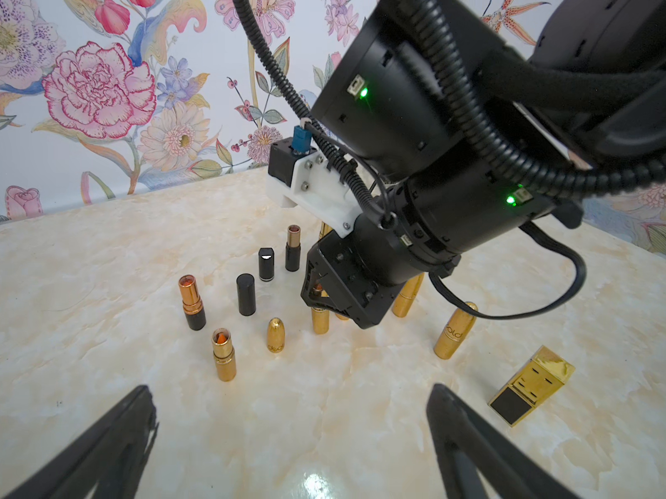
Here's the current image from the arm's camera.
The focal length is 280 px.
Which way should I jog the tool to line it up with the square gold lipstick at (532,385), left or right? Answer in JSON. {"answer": "right"}
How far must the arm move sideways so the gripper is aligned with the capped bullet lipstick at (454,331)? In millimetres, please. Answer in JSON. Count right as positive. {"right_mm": 160}
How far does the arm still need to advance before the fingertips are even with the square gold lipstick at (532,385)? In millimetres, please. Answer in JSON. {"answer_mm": 93}
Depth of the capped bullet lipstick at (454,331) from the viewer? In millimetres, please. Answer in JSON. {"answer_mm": 276}
